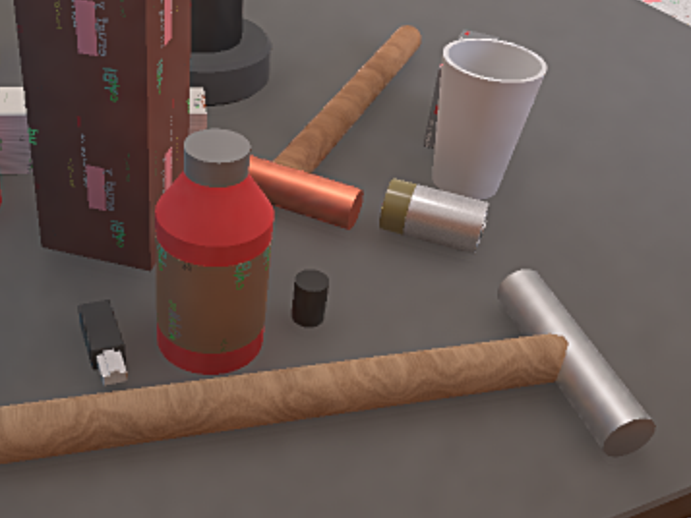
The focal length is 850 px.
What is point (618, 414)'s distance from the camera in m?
0.41

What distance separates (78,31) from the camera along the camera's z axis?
398 mm

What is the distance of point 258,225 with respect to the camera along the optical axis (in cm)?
38.6

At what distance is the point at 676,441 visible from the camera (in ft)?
1.42

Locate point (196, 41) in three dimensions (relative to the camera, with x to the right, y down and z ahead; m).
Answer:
(-0.115, -0.167, 0.634)

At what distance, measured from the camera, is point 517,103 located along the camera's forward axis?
0.53 meters

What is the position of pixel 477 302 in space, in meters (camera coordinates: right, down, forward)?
(0.075, 0.025, 0.498)

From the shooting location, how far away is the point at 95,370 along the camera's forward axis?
1.370 feet

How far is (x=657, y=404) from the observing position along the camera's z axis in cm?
45.1

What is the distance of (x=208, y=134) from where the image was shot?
1.254 feet

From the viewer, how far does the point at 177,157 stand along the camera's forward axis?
1.592ft

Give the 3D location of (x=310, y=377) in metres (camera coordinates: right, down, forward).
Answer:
(-0.017, 0.055, 0.398)
